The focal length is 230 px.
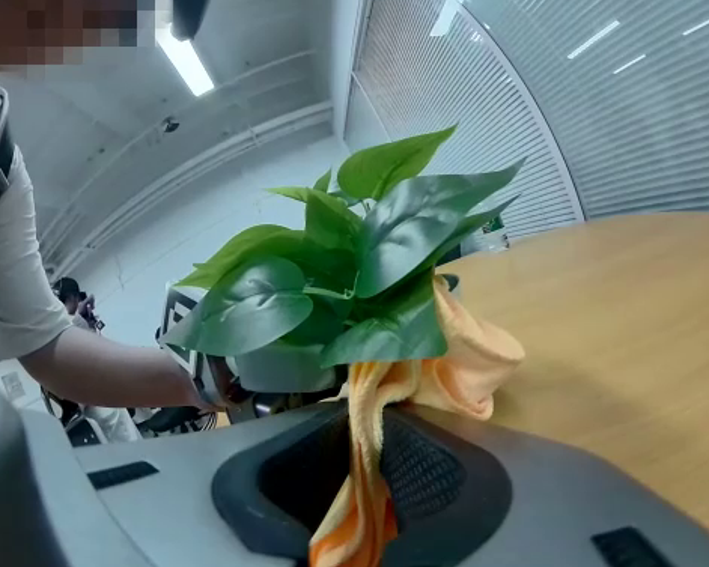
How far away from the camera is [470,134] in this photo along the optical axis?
864 mm

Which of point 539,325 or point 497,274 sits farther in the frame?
point 497,274

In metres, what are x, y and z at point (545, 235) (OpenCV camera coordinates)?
(0.540, -0.139, 0.517)

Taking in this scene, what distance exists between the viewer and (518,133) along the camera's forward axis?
0.63 metres

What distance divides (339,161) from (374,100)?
1.28 metres

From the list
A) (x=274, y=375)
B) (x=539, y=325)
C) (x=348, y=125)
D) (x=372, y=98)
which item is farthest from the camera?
(x=348, y=125)

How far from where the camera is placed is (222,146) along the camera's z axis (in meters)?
2.15

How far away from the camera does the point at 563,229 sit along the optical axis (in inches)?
19.10

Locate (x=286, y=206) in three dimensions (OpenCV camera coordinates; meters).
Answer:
(-0.848, -0.957, 2.709)

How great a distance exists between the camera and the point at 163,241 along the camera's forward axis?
8.620 feet

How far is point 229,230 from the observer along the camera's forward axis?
268.3 cm

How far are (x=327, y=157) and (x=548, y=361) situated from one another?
3.12 m

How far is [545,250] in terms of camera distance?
15.61 inches

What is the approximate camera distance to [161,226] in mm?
2621

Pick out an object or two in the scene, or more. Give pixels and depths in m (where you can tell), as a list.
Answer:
- pot (279,370): 0.119 m
- orange cloth (474,355)

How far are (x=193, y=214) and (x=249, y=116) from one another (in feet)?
4.82

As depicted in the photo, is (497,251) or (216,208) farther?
(216,208)

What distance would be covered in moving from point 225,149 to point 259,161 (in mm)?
545
